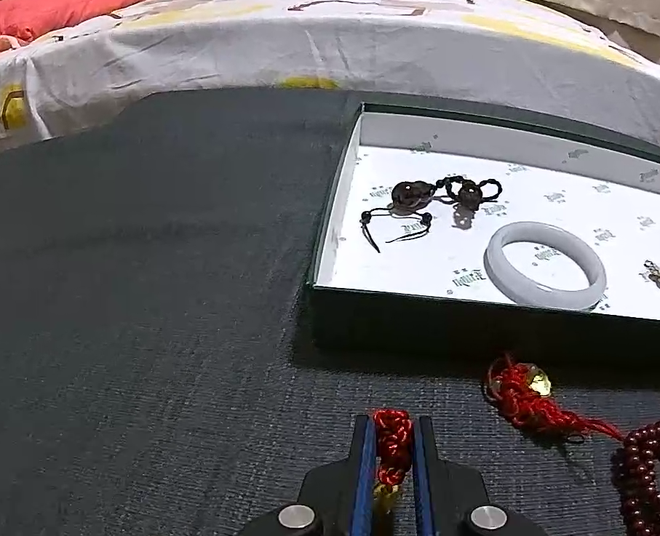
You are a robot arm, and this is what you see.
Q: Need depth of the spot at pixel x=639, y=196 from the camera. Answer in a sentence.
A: The spot at pixel x=639, y=196 appears at a camera distance of 0.302 m.
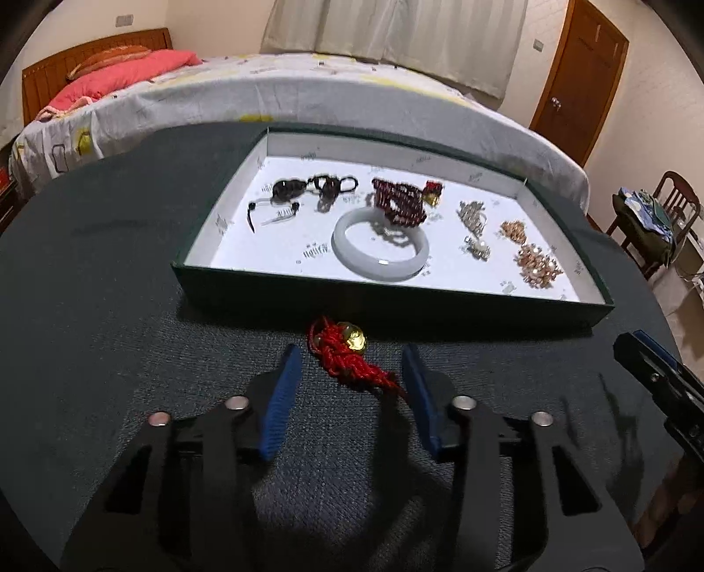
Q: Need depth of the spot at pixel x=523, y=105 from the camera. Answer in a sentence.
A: The spot at pixel x=523, y=105 appears at a camera distance of 1.430 m.
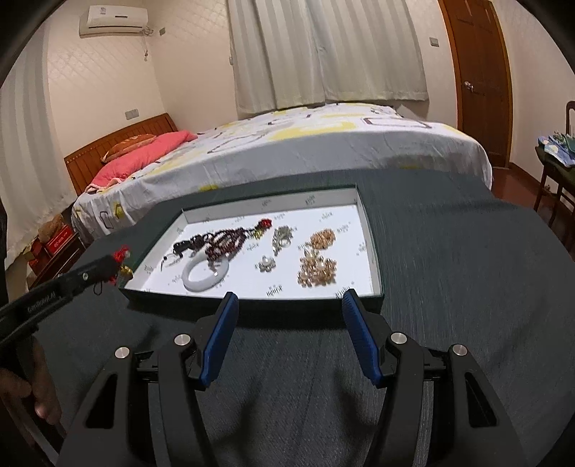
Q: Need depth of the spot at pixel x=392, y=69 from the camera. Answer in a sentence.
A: The spot at pixel x=392, y=69 appears at a camera distance of 1.228 m.
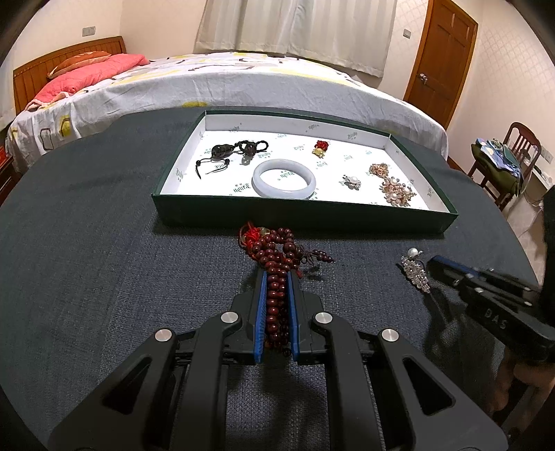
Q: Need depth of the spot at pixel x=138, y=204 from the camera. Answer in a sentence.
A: The spot at pixel x=138, y=204 appears at a camera distance of 0.183 m.
